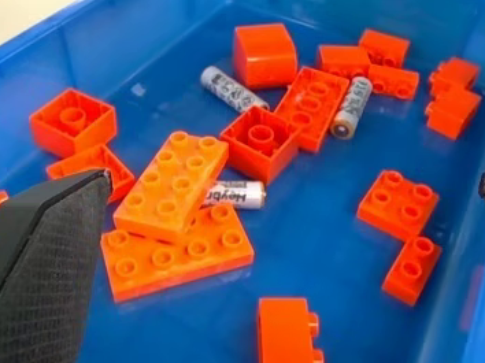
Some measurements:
the orange bricks @ column 169, row 184 width, estimated ... 2.9 cm
estimated depth of the orange bricks @ column 169, row 184 ... 23.4 cm
